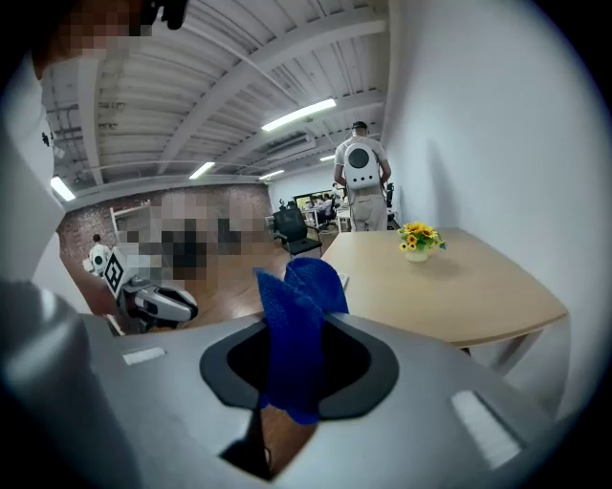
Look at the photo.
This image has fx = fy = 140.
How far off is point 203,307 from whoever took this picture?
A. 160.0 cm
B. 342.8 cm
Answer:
A
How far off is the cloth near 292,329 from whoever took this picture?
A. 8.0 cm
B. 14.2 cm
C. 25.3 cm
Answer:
A
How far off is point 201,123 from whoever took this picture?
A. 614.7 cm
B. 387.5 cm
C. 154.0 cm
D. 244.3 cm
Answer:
C
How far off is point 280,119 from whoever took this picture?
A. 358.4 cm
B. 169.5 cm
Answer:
B
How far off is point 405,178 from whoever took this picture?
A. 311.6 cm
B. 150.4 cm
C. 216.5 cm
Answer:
C
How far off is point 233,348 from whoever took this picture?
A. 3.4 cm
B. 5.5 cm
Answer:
B
